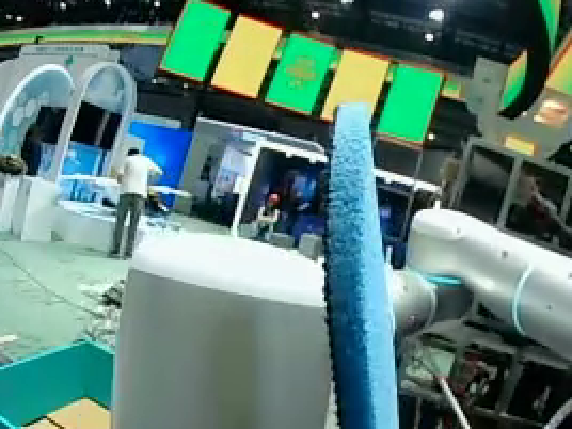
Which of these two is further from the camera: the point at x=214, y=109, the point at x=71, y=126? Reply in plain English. The point at x=214, y=109, I'd say.
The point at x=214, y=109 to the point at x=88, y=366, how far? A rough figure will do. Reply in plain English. It's about 725cm.
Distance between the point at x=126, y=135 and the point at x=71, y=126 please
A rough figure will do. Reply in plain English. About 109cm.
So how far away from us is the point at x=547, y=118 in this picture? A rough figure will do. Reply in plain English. 639cm.
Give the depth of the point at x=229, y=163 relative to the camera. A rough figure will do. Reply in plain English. It's 753cm away.
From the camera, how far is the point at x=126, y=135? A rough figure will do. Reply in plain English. That's 657cm.
